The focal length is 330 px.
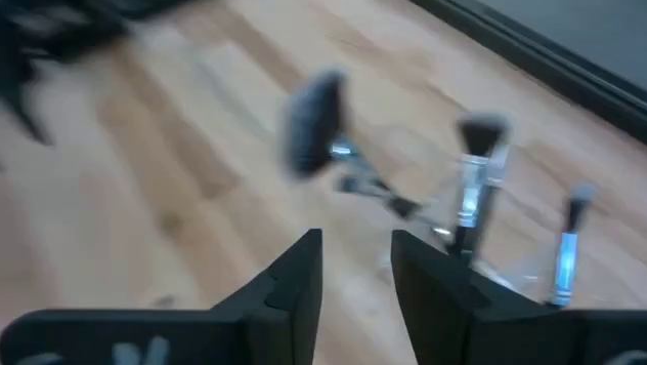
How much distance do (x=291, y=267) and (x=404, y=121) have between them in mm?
279

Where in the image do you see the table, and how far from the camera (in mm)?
(355, 238), 271 mm

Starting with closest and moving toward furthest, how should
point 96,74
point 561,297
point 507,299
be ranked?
point 507,299 < point 561,297 < point 96,74

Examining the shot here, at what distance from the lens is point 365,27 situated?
405mm

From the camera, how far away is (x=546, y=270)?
255 mm

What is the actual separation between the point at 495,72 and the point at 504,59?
0.078ft

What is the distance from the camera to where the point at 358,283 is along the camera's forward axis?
0.253 m

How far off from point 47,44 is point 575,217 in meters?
0.557

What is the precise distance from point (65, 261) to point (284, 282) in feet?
0.920

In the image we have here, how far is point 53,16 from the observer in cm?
37.0

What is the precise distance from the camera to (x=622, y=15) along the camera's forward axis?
406 mm

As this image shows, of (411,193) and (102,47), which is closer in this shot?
(411,193)

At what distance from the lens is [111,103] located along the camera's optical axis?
34.9cm

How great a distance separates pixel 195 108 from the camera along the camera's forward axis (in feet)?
1.126

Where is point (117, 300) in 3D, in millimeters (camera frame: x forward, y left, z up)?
(249, 154, -88)

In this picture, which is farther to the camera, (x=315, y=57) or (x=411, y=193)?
(x=315, y=57)

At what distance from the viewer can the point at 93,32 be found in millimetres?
387

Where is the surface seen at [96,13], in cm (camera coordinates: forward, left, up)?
(38.7, 26.4, 19.6)
